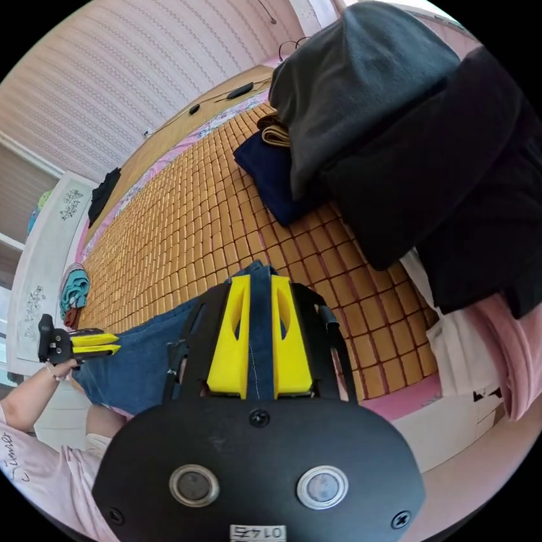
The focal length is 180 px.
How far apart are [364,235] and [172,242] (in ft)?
1.458

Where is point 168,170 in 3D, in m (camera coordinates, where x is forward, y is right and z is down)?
(0.614, -0.425, -0.425)

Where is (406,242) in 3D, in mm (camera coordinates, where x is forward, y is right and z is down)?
(110, 99, -21)

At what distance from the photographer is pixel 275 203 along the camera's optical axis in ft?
0.891

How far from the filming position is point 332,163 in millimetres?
179

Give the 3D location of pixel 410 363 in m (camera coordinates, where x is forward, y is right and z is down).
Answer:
(0.167, 0.176, 0.112)

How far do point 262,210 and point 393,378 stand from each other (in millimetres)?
340

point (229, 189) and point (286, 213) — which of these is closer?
point (286, 213)

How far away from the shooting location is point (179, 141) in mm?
712

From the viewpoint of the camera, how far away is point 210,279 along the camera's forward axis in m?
0.327

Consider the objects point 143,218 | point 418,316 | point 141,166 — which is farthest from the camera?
point 141,166

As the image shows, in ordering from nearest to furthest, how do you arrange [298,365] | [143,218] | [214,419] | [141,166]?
[214,419] → [298,365] → [143,218] → [141,166]

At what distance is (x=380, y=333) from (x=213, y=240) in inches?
13.02

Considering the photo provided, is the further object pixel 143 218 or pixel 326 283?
pixel 143 218

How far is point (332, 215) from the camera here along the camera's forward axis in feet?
0.888

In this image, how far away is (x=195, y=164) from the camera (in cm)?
51.9

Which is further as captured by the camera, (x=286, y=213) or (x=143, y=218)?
(x=143, y=218)

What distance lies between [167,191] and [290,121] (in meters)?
0.491

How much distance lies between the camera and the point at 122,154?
4.124 ft

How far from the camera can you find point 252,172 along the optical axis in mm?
316

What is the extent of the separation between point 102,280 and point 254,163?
32.61 inches

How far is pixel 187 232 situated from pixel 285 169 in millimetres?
276

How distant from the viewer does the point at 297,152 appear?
218mm
